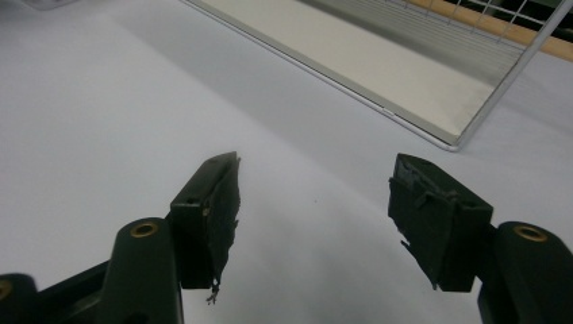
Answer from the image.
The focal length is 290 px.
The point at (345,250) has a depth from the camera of 17.4 cm.
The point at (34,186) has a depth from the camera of 19.5 cm.
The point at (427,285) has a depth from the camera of 16.3 cm.
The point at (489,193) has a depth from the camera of 20.1 cm.
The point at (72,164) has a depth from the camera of 20.7 cm.
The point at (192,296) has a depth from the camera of 15.6 cm.
